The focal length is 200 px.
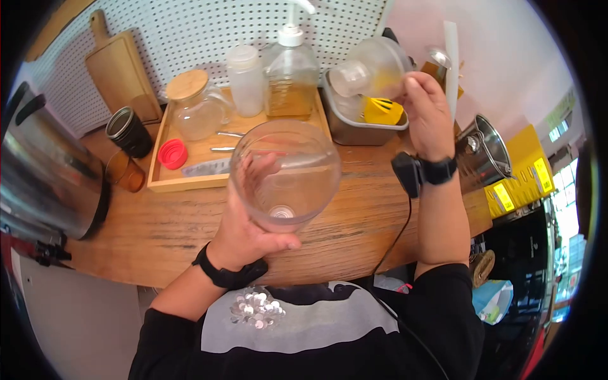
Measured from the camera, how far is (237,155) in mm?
153

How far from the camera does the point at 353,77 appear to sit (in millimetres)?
183

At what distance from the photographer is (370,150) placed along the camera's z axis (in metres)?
0.417

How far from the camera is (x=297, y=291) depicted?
0.813ft

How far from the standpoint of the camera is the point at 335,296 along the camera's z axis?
0.232 meters

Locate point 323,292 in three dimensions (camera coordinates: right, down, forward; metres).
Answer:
(0.042, 0.142, 0.241)

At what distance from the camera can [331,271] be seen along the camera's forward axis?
0.324 meters

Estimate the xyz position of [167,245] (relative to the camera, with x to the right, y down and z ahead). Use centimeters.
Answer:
(-24.4, 10.7, 31.0)

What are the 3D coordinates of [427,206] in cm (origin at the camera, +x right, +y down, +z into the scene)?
(20.1, 2.5, 24.0)

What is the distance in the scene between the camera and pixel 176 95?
27.4 cm

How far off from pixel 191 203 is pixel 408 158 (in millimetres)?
380

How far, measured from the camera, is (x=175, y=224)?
32.5 centimetres

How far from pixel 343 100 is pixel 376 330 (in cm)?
46.1

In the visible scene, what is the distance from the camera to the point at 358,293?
23.0 cm

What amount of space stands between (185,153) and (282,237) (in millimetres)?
290

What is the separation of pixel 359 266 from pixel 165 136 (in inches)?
19.69

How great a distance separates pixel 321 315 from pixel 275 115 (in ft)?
1.247
